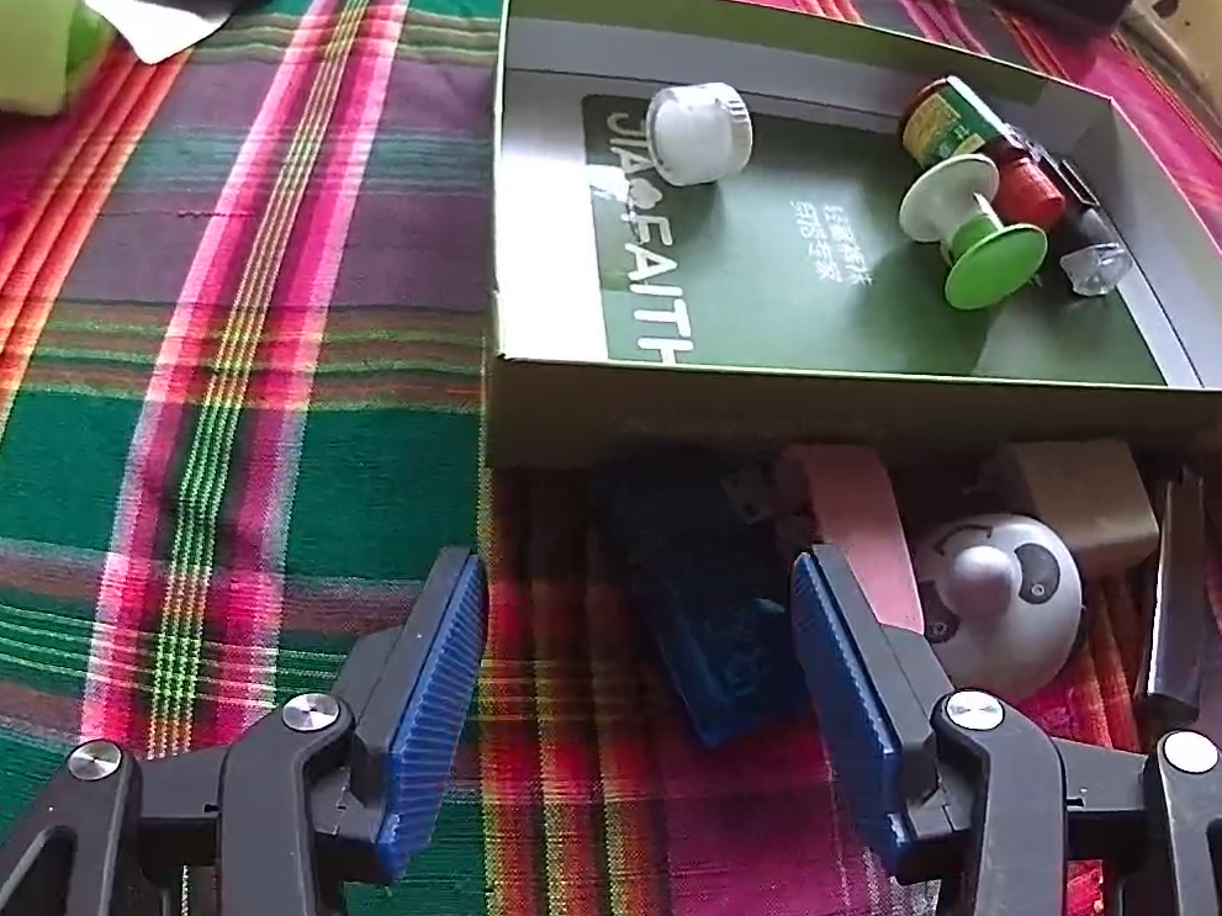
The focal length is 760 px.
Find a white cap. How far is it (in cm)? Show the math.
Location: (701, 128)
Edges: (648, 139), (751, 129)
Size in the image = √((751 − 648)² + (139 − 129)²) = 103 px
Physical size ≈ 2.7 cm
Depth = focal length × physical size ÷ size in the image = 760 × 2.7 ÷ 103 = 19.9 cm
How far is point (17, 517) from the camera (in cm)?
11.7
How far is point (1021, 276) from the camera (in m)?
0.193
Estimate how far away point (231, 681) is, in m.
0.112
